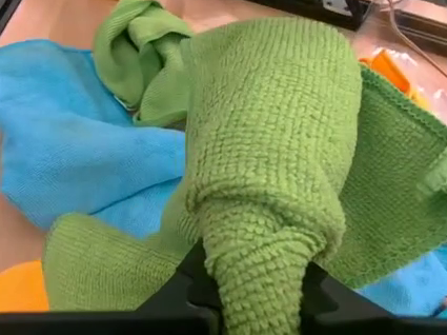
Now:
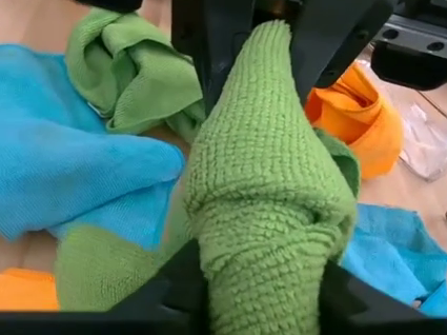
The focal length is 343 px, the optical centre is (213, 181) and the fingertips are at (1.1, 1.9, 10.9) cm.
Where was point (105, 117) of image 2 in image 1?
[131, 110]
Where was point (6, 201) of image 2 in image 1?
[38, 192]
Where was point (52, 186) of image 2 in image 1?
[81, 178]
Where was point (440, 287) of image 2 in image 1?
out of view
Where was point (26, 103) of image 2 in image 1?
[56, 97]
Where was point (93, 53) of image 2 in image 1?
[119, 47]
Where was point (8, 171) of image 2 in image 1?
[40, 162]
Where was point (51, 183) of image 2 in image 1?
[80, 175]
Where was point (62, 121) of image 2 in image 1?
[90, 114]
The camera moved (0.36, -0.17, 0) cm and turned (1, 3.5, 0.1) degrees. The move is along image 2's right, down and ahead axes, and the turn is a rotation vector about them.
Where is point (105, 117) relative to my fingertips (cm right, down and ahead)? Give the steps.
Same point in image 1: (131, 110)
Lens distortion: small
With the camera's turn undone = (131, 110) rotated by (-1, -3.5, -0.1) degrees = (109, 115)
Shift in x = 109 − 105 = 4 px, too small to triangulate
Estimated depth ≈ 32.1 cm
Right of the camera = (x − centre x) × depth ÷ focal length = (105 − 213) × 32.1 ÷ 343 = -10.1 cm
Down from the camera = (y − centre y) × depth ÷ focal length = (117 − 181) × 32.1 ÷ 343 = -6.0 cm
Offset = (right, down, depth) − fingertips = (-10.1, -6.0, 32.1) − (1.1, 1.9, 10.9) = (-11.2, -7.9, 21.2) cm
Between the fingers? no
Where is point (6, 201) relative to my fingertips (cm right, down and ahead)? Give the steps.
Same point in image 1: (38, 192)
Lens distortion: small
With the camera's turn undone = (38, 192) rotated by (-1, -3.5, -0.1) degrees = (11, 199)
Shift in x = 11 − 6 = 5 px, too small to triangulate
Estimated depth ≈ 22.5 cm
Right of the camera = (x − centre x) × depth ÷ focal length = (6 − 213) × 22.5 ÷ 343 = -13.6 cm
Down from the camera = (y − centre y) × depth ÷ focal length = (201 − 181) × 22.5 ÷ 343 = 1.3 cm
Offset = (right, down, depth) − fingertips = (-13.6, 1.3, 22.5) − (1.1, 1.9, 10.9) = (-14.7, -0.6, 11.6) cm
Between the fingers? no
